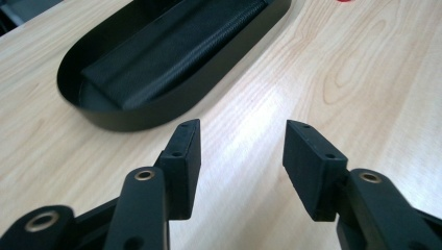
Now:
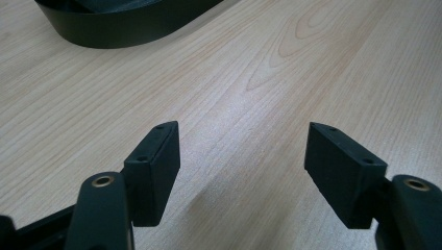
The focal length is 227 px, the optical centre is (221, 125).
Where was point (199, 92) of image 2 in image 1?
[229, 185]
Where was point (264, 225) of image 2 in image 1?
out of view
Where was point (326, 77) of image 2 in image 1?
[365, 156]
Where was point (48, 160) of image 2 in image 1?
out of view
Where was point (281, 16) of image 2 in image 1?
[306, 74]
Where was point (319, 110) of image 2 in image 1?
hidden
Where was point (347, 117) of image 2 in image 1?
hidden
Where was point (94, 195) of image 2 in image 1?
on the gripper
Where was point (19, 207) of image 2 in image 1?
out of view
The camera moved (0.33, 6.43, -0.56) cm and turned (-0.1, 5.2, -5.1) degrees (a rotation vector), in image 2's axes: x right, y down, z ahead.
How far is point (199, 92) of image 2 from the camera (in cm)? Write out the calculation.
In image 1: (229, 185)
Lens distortion: small
Corrected for the turn = (229, 185) rotated by (0.1, -5.2, 5.1) degrees = (203, 184)
Parallax in y = 184 - 92 = 92 px
Pixels from centre = 184 - 125 = 59 px
Depth = (focal length * move down - pixels from centre * move ahead) / parallax = (227 * 6.43 - 59 * (-0.56)) / 92 = (1459.61 - (-33.04)) / 92 = 1492.65 / 92 = 16.2 cm
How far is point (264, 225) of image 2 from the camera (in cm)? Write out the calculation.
In image 1: out of view, so can't triangulate
Depth by eye ≈ 11.0 cm
